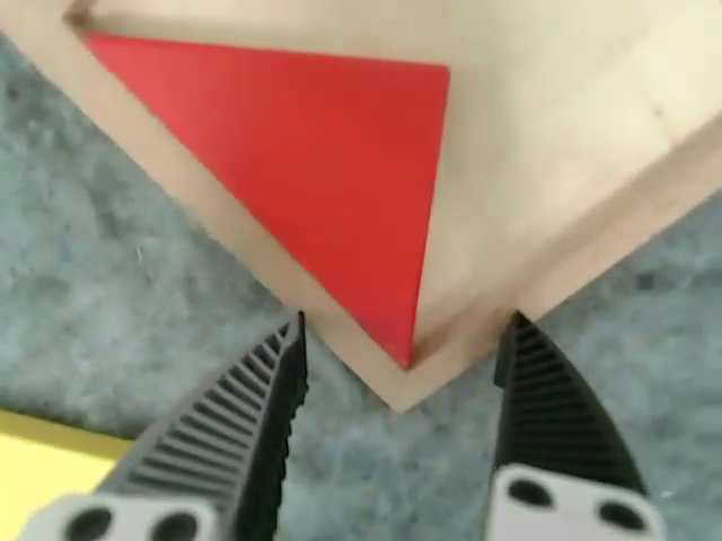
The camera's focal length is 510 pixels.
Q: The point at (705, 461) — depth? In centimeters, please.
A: 15.1 centimeters.
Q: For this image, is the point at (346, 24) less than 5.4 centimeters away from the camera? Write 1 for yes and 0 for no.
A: 0
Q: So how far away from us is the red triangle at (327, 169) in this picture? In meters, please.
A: 0.115 meters.
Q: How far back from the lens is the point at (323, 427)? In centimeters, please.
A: 14.1 centimeters.
